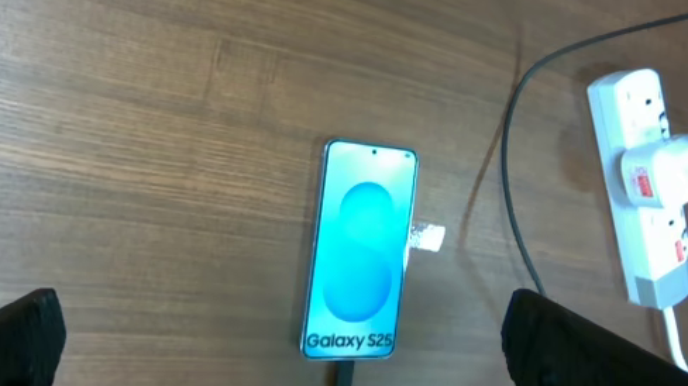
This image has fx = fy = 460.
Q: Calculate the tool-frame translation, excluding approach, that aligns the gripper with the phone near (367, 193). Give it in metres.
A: 0.054 metres right; 0.089 metres down
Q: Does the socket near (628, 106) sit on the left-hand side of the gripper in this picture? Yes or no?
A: No
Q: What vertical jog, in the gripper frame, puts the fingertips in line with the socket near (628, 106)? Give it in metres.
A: 0.056 metres down
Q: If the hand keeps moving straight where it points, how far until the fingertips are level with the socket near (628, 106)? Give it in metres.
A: About 0.277 metres
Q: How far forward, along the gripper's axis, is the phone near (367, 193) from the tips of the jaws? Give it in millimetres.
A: About 195 millimetres
